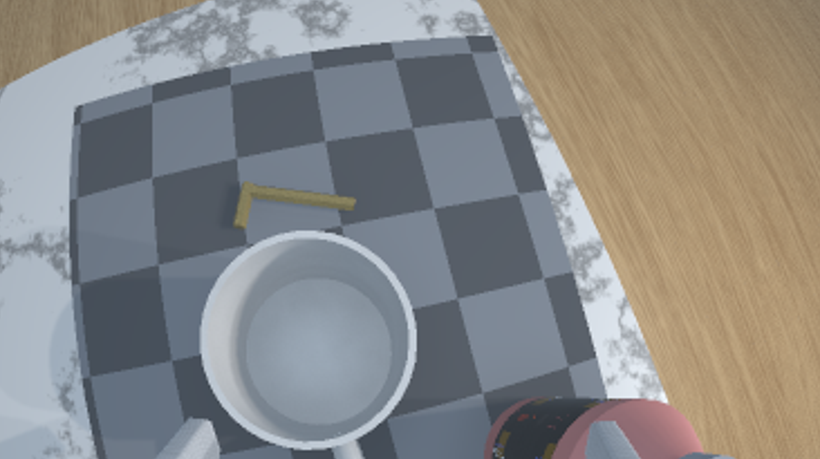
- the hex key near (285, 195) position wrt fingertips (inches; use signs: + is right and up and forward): -2.8, 1.1, 6.5
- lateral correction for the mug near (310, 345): left
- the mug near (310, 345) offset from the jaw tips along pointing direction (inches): 4.9
